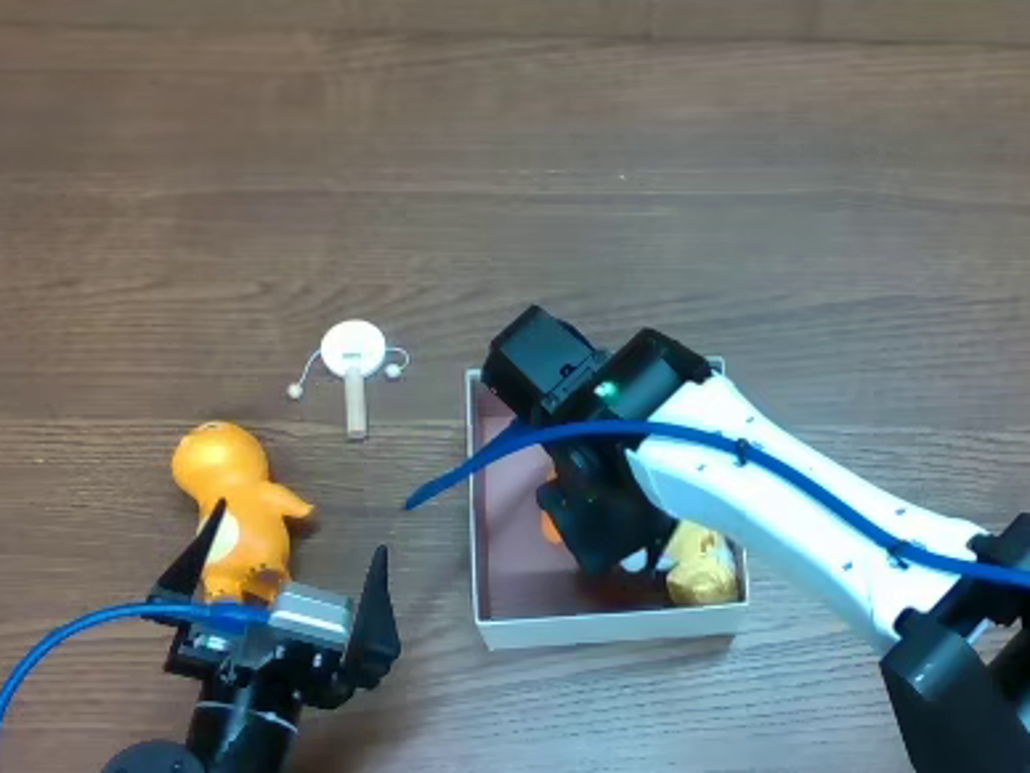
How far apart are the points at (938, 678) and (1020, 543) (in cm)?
6.7
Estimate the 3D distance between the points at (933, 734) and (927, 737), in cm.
0.9
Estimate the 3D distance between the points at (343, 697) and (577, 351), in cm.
24.1
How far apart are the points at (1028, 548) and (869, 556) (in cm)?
6.4
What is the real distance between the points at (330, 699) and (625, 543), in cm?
20.3
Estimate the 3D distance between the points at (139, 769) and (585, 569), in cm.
28.6
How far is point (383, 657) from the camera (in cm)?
71.3
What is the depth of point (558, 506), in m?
0.782
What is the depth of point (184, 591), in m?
0.677
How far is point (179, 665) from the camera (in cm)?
69.3
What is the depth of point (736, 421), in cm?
57.7
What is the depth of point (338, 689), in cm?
69.4
